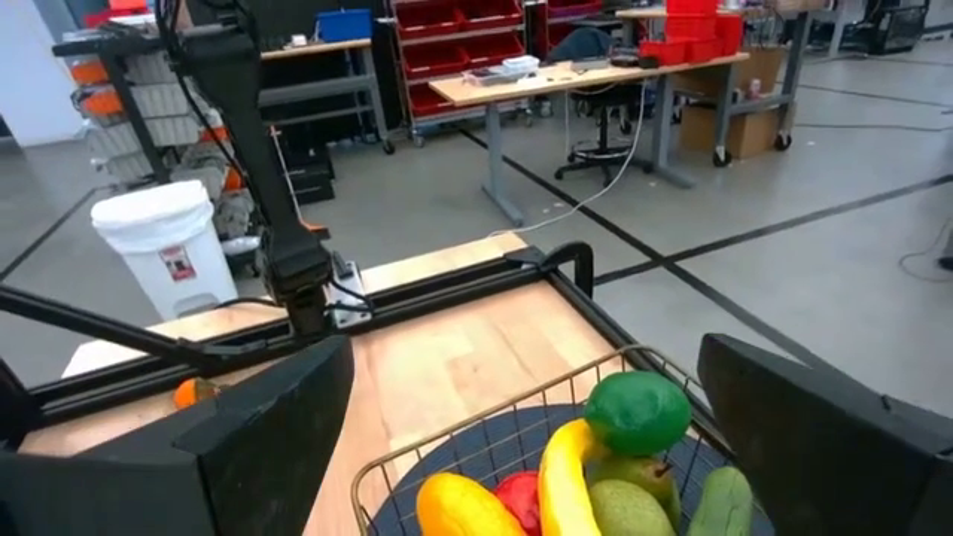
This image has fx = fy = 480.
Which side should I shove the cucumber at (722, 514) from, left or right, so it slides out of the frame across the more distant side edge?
Right.
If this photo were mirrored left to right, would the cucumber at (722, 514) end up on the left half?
Yes.
